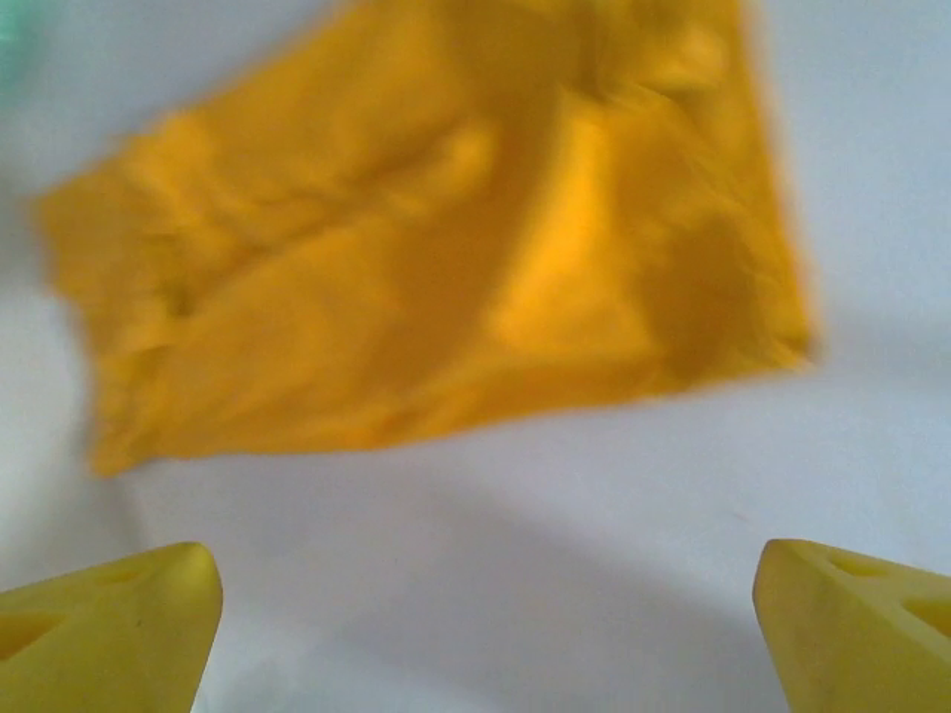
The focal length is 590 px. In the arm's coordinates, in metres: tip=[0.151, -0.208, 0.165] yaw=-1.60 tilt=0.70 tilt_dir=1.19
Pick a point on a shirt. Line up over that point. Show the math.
Shirt: pixel (445, 251)
Spot straight below the gripper: (742, 381)
Gap right in the picture ≈ -0.133 m
Gap up in the picture ≈ 0.042 m
Picture right, in the arm's axes = (cos(yaw), sin(yaw)) = (cos(-1.60), sin(-1.60)) = (-0.029, -1.000)
Picture up, in the arm's axes = (-sin(yaw), cos(yaw)) = (1.000, -0.029)
Move = gap right × picture right + gap up × picture up = -0.133 × (-0.029, -1.000) + 0.042 × (1.000, -0.029) = (0.046, 0.132) m
Target = tip + move = (0.151, -0.208) + (0.046, 0.132) = (0.197, -0.076) m
Distance to move = √(0.046² + 0.132²) = 0.140 m
Lined up before moving (within 0.02 m)? 0.140 ≥ 0.02, so no
